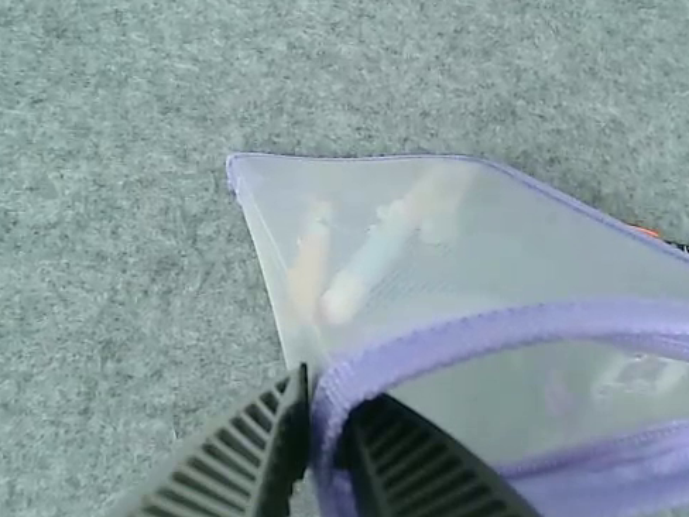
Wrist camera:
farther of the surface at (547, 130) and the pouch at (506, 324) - the surface at (547, 130)
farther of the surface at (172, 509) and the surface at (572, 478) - the surface at (572, 478)
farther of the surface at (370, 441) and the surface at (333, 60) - the surface at (333, 60)
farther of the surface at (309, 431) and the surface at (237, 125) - the surface at (237, 125)
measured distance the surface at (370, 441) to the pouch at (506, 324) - 34 mm
